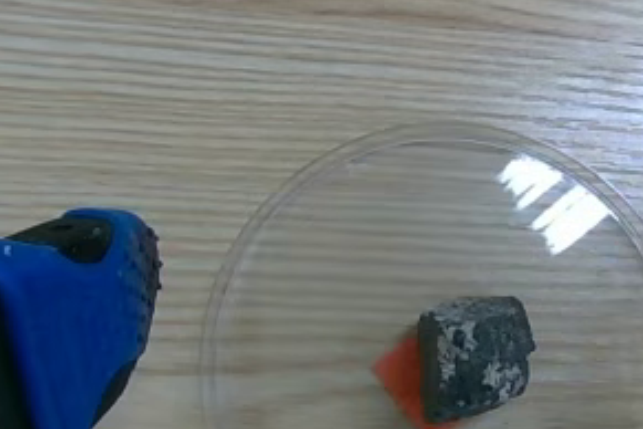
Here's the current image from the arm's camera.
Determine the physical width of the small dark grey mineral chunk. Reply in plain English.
19mm wide.

